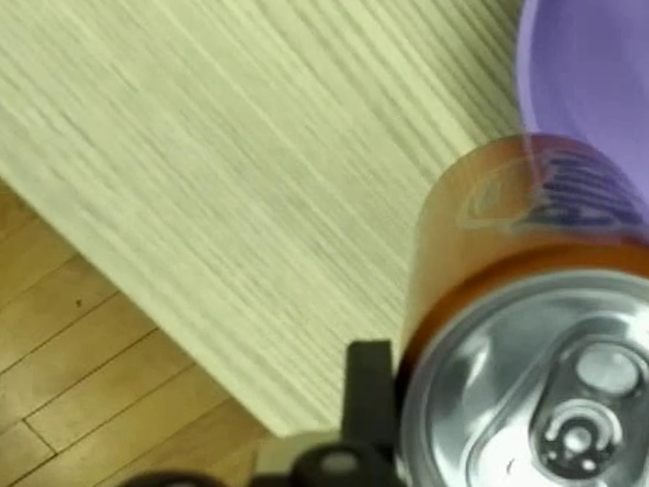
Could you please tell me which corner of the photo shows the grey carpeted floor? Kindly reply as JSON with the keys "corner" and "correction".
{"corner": "bottom left", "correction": "The floor is not grey carpet; it is brown wooden planks."}
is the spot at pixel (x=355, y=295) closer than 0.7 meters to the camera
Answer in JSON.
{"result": true}
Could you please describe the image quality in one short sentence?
The image is somewhat soft and blurry, with a ghosted, see-through look on part of the can.
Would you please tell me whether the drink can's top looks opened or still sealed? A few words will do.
Still sealed
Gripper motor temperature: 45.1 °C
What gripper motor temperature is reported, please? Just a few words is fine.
45.1 °C
